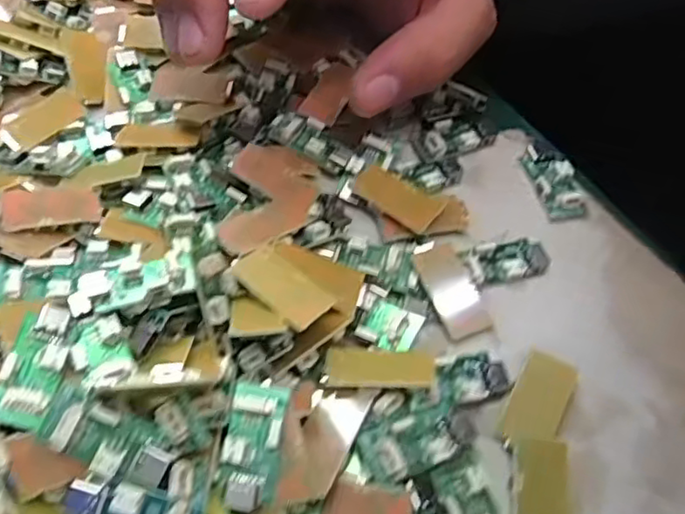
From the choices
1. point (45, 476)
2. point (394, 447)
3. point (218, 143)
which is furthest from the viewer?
point (218, 143)

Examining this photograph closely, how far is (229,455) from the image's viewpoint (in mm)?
158

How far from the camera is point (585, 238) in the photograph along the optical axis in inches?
8.94

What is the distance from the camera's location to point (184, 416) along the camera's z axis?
0.516 ft

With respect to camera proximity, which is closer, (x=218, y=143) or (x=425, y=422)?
(x=425, y=422)

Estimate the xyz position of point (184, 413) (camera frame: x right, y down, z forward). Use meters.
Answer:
(-0.041, 0.040, 0.158)

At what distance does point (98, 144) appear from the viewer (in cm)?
22.1

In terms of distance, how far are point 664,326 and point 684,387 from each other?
0.065 ft

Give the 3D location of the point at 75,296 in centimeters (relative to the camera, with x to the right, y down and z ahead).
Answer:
(-7.5, 1.1, 16.8)

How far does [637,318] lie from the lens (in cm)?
21.2

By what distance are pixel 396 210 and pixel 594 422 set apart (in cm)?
8.8

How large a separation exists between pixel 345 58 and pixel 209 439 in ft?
0.55

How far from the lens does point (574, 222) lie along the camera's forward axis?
23.0 centimetres

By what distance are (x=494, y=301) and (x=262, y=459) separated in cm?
9.3

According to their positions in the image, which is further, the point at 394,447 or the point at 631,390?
the point at 631,390

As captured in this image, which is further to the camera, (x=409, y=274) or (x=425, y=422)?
(x=409, y=274)

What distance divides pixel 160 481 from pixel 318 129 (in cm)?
13.8

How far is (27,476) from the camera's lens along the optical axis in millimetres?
144

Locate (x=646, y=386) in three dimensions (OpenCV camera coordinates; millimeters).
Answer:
(89, 38, 200)

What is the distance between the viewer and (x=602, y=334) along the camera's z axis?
0.682 feet

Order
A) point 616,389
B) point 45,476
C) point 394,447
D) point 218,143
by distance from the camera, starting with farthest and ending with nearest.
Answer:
point 218,143 → point 616,389 → point 394,447 → point 45,476

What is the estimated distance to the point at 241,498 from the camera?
0.16m

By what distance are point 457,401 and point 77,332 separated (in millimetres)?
109
